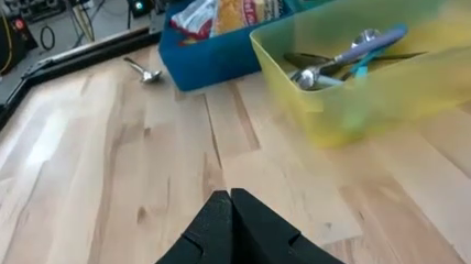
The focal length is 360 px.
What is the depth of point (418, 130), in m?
0.312
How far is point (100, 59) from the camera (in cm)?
74.5
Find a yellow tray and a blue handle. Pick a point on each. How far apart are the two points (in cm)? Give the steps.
Yellow tray: at (469, 7), depth: about 42.2 cm
Blue handle: at (395, 34), depth: about 41.1 cm
Offset across the image: about 10.3 cm
Depth offset = 42.2 - 41.1 = 1.1 cm
Straight-line distance = sqrt(offset across the image^2 + depth offset^2) = sqrt(10.3^2 + 1.1^2) = 10.4 cm
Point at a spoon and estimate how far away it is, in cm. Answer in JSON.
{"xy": [149, 76], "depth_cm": 57.4}
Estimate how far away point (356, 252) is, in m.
0.239
